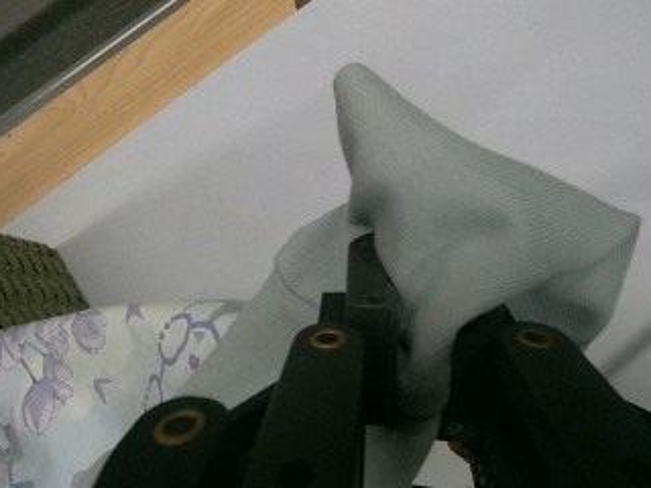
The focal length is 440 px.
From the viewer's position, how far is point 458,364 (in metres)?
0.077

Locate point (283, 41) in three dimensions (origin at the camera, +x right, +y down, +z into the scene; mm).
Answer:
(-37, -183, 402)

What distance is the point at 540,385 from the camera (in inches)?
2.33

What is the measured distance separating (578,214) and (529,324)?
0.026 m

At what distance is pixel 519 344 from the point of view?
0.069 meters

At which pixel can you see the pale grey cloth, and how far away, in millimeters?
(477, 234), 84 millimeters

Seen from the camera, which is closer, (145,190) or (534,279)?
(534,279)

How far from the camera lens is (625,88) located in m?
0.344

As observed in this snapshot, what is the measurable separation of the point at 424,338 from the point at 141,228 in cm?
35.0

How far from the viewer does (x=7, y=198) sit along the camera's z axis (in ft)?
1.421

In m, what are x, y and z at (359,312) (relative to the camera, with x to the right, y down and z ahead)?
(0.006, 0.013, 0.082)

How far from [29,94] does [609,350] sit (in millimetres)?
1479

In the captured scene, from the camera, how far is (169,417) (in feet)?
0.203

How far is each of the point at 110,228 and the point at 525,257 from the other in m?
0.382

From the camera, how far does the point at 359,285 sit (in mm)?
88

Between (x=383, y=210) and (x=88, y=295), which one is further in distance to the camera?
(x=88, y=295)

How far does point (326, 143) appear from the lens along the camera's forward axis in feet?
1.234
